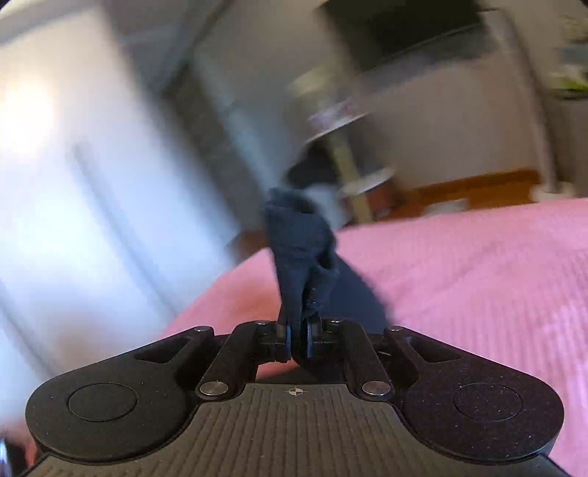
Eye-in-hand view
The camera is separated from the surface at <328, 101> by 5.2 feet.
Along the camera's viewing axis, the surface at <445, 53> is 4.0 feet out.
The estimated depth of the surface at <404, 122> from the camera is 5.6 feet.
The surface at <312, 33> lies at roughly 5.3 feet from the camera.
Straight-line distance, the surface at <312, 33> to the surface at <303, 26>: 0.3 feet.
